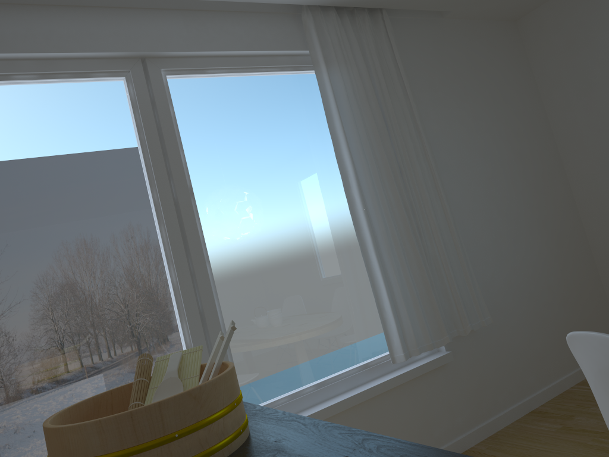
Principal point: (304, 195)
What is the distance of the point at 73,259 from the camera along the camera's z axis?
232 cm

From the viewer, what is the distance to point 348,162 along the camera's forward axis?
301 cm

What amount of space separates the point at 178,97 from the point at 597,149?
303cm

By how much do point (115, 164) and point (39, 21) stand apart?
2.37ft

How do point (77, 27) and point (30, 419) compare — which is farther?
point (77, 27)

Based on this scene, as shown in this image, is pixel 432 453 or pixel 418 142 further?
pixel 418 142

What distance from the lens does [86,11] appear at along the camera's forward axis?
253 centimetres

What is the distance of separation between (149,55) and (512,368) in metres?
2.85

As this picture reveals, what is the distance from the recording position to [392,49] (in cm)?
342

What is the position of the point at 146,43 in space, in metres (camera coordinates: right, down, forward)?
(-0.79, -0.76, 2.64)

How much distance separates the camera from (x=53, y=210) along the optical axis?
233cm

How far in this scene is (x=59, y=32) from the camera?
244cm

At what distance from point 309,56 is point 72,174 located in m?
1.55

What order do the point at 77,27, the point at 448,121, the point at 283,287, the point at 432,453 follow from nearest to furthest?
the point at 432,453, the point at 77,27, the point at 283,287, the point at 448,121

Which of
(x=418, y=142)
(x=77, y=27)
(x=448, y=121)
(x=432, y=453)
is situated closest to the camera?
(x=432, y=453)

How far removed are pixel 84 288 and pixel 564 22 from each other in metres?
3.74

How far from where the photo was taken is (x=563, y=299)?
12.2ft

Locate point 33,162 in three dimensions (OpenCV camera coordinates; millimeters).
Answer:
(-1206, -144, 2338)

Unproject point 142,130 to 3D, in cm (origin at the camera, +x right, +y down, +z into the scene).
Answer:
(-80, -32, 260)

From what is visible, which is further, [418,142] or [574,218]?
[574,218]

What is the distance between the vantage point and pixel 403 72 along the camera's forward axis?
3.38 metres

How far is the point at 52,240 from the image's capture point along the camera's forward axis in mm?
2303

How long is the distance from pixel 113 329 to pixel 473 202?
93.2 inches
